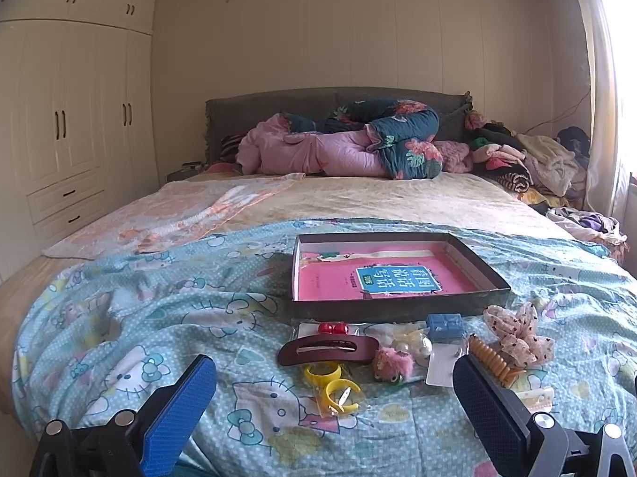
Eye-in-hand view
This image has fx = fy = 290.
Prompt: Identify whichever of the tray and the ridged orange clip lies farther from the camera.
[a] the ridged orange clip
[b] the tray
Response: [b] the tray

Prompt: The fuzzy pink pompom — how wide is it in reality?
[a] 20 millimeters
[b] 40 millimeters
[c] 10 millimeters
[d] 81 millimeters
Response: [b] 40 millimeters

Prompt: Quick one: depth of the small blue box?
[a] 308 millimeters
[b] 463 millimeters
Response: [a] 308 millimeters

